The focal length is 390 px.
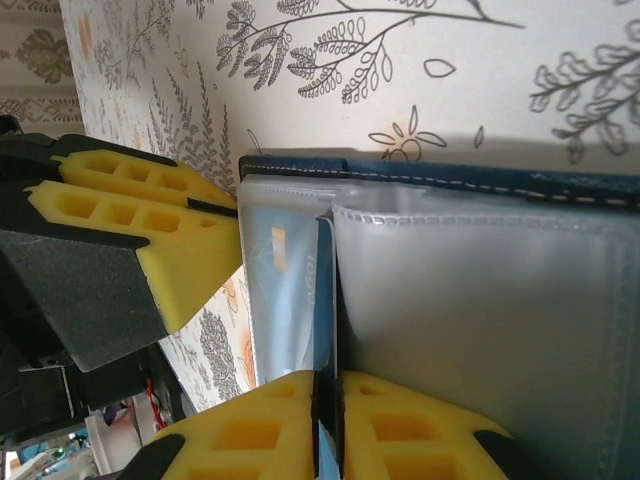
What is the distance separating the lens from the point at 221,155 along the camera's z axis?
0.504ft

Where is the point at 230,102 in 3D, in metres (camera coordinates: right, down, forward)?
(-0.032, -0.048, 0.137)

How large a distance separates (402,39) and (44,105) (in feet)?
2.13

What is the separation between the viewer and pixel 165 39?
7.08 inches

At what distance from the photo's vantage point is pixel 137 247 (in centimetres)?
10.5

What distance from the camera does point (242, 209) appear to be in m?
0.12

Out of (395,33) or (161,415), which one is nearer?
(395,33)

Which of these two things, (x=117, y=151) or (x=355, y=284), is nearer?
(x=355, y=284)

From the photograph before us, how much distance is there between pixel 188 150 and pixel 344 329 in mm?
135

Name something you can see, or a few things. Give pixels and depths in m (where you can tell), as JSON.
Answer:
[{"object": "clear pockets", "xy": [481, 330]}, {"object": "light blue card", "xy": [326, 290], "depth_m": 0.086}]

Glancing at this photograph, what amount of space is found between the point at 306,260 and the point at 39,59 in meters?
0.64

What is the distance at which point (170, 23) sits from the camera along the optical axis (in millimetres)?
170

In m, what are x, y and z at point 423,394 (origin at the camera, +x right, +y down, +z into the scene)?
(0.019, 0.030, 0.075)

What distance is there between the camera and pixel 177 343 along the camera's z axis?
11.88 inches

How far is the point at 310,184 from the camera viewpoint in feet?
0.31

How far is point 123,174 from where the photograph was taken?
13.2cm

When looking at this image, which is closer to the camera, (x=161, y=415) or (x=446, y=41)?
(x=446, y=41)

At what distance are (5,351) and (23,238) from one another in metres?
0.05
